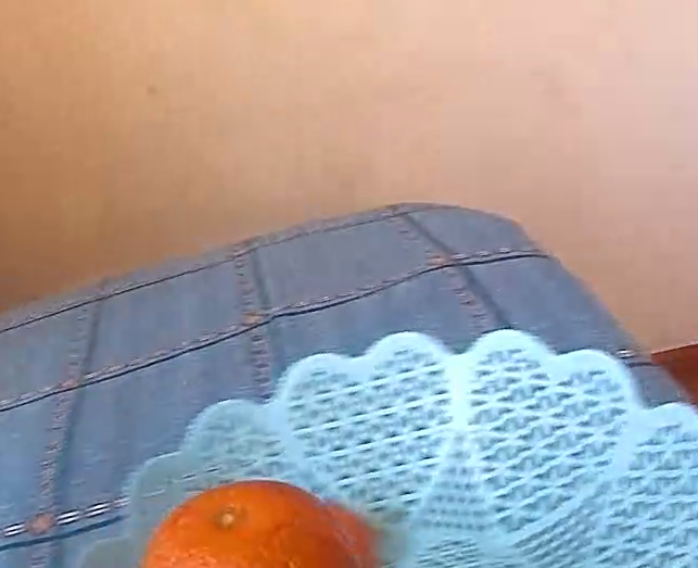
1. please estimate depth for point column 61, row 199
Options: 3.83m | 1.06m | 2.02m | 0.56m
1.06m
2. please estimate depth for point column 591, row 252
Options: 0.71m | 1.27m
1.27m
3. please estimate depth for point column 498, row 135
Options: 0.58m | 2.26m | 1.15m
1.15m
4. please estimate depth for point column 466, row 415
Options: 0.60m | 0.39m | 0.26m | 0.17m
0.26m
